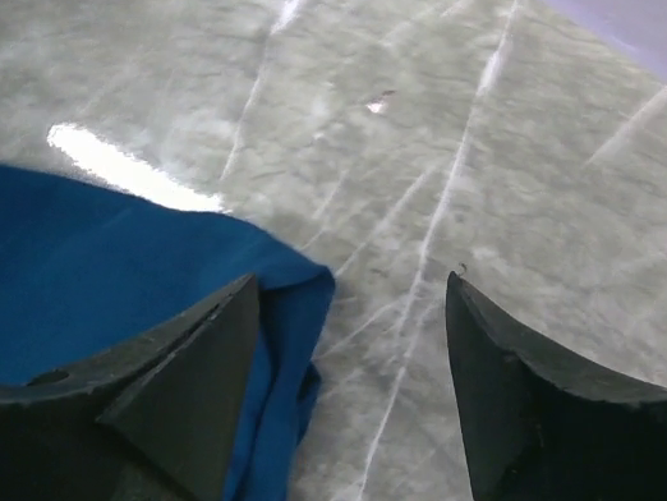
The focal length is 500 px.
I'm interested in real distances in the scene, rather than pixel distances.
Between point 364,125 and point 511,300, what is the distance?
4.22 inches

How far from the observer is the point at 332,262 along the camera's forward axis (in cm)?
22.8

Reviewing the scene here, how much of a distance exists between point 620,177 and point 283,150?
166 millimetres

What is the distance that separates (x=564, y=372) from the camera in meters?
0.077

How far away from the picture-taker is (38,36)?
0.223 metres

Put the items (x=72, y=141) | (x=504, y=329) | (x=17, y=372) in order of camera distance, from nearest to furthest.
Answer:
(x=504, y=329)
(x=17, y=372)
(x=72, y=141)

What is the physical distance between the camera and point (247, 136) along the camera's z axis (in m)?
0.227

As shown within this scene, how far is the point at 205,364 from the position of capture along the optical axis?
104mm

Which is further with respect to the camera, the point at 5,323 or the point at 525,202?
the point at 525,202

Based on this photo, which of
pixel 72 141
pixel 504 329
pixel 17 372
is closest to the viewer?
pixel 504 329

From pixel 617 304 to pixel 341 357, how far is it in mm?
137

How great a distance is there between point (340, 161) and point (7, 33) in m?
0.155

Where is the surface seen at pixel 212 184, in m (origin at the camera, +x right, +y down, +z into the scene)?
(-0.053, -0.029, 0.225)

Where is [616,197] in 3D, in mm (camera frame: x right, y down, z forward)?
(141, -26, 239)

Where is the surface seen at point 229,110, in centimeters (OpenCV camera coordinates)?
(-4.7, -6.3, 22.7)

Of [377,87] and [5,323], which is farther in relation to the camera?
[377,87]

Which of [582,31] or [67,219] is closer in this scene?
[67,219]

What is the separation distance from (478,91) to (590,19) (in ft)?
0.236

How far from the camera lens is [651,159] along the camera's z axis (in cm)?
24.1

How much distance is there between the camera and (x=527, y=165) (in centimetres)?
23.6

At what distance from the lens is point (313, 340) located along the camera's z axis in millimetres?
208

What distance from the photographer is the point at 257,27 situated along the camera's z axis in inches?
9.03

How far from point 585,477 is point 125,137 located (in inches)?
8.63
